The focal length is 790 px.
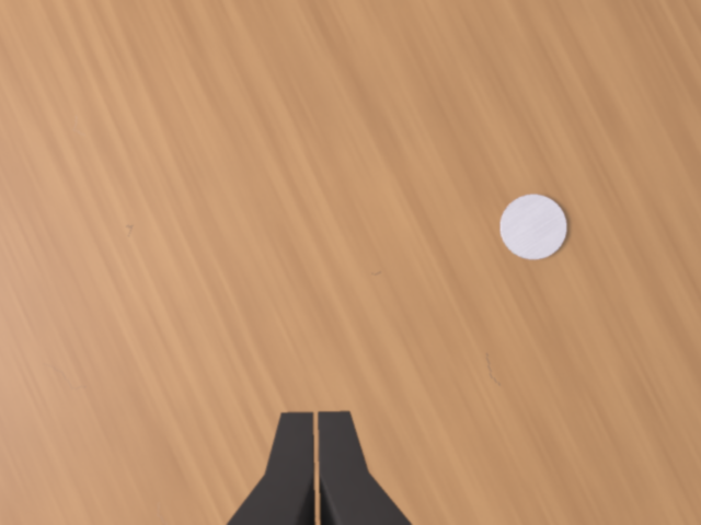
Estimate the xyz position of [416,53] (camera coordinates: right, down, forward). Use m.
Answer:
(0.023, -0.074, 0.279)

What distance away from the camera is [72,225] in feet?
0.914

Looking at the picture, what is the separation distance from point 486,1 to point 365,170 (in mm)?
73

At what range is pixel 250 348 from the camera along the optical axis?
0.276 m

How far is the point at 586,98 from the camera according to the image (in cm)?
27.8

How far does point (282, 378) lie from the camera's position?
0.275 metres

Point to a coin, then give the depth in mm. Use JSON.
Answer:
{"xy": [532, 226], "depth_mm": 274}

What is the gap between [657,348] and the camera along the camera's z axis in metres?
0.274

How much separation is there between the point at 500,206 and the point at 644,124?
0.188 feet

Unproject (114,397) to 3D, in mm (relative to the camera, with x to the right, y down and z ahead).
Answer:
(-83, 48, 276)

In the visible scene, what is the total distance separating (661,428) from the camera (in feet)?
0.895

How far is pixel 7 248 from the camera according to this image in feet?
0.914

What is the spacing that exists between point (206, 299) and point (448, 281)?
0.280 ft

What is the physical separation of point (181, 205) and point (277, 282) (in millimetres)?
44

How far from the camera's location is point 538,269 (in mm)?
276
